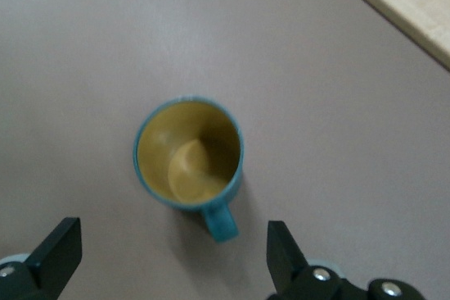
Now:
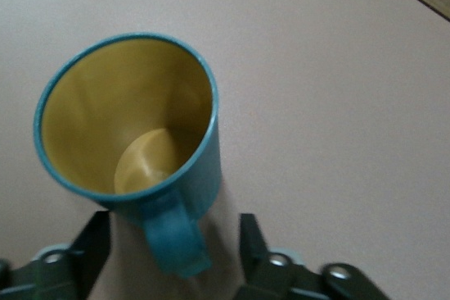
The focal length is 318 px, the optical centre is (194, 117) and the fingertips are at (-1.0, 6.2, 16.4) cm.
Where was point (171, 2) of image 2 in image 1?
[190, 29]
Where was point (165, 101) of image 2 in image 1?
[199, 126]
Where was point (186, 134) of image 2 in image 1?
[215, 142]
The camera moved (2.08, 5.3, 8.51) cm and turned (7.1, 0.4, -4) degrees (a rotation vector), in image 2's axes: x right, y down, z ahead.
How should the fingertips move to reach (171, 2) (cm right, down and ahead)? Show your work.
In image 1: (190, 29)
Lens distortion: small
Corrected for the turn = (190, 29) rotated by (-7.1, -0.4, 4) degrees = (193, 70)
Disparity in y = 70 - 2 = 68 px
Pixels from centre = 70 - 117 = -47 px
Depth = (focal length × move down - pixels from centre × move ahead) / disparity = (318 × 5.3 - (-47) × 8.51) / 68 = (1685.4 - (-399.97)) / 68 = 2085.37 / 68 = 30.7 cm
Right of the camera = (x - centre x) × depth / focal length = (171 - 194) × 30.7 / 318 = -2.2 cm
Down from the camera = (y - centre y) × depth / focal length = (2 - 117) × 30.7 / 318 = -11.1 cm
From the fingertips = (right, down, depth) - fingertips = (-2.2, -11.1, 30.7) - (-1.0, 6.2, 16.4) = (-1.2, -17.3, 14.3) cm
Between the fingers? no
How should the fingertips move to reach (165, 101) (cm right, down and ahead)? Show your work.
In image 1: (199, 126)
Lens distortion: small
Corrected for the turn = (199, 126) rotated by (-7.1, -0.4, 4) degrees = (195, 166)
Disparity in y = 166 - 101 = 65 px
Pixels from centre = 166 - 117 = 49 px
Depth = (focal length × move down - pixels from centre × move ahead) / disparity = (318 × 5.3 - 49 × 8.51) / 65 = (1685.4 - 416.99) / 65 = 1268.41 / 65 = 19.5 cm
Right of the camera = (x - centre x) × depth / focal length = (165 - 194) × 19.5 / 318 = -1.8 cm
Down from the camera = (y - centre y) × depth / focal length = (101 - 117) × 19.5 / 318 = -1.0 cm
From the fingertips = (right, down, depth) - fingertips = (-1.8, -1.0, 19.5) - (-1.0, 6.2, 16.4) = (-0.8, -7.2, 3.1) cm
Between the fingers? no
